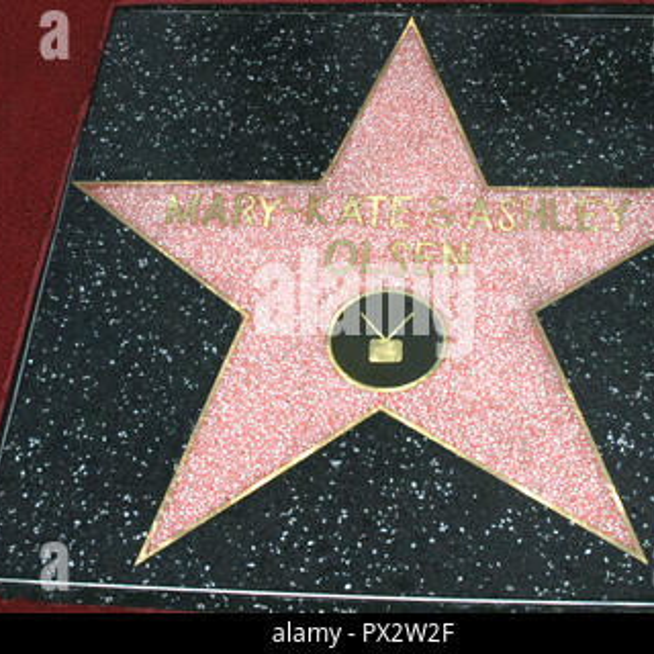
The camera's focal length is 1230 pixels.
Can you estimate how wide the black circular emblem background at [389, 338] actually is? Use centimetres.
14.7 centimetres
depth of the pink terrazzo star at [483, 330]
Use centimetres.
158.4 centimetres
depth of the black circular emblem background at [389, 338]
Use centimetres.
158.2 centimetres
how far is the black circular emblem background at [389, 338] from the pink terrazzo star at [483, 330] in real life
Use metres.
0.121 metres
